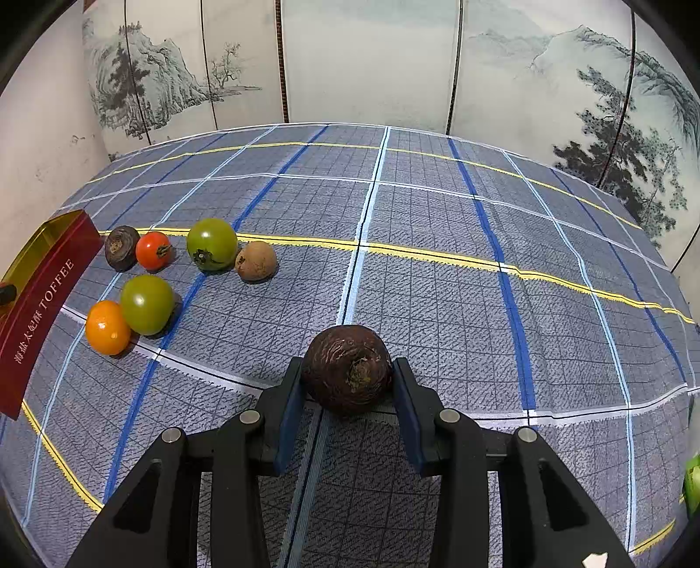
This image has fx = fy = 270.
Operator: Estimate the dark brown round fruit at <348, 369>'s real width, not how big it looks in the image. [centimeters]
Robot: 3.9 centimeters.
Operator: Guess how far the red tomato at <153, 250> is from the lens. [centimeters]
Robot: 16.2 centimeters.
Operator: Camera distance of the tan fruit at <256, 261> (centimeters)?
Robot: 15.3 centimeters.
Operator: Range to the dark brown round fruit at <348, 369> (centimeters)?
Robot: 10.3 centimeters.
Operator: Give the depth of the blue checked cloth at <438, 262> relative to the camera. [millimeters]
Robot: 176 millimeters.
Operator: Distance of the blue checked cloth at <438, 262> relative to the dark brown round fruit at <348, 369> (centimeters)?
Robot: 10.9 centimeters.
